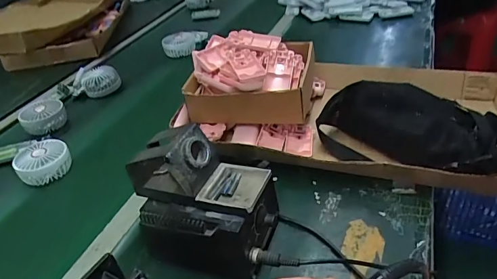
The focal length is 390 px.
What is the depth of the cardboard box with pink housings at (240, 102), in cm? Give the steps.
Opposite edges: (183, 84), (312, 84)
True size ~ 24.2 cm
Size in pixels = 312 - 183 = 129 px
Distance = focal length * true size / size in pixels = 390 * 24.2 / 129 = 73.2 cm
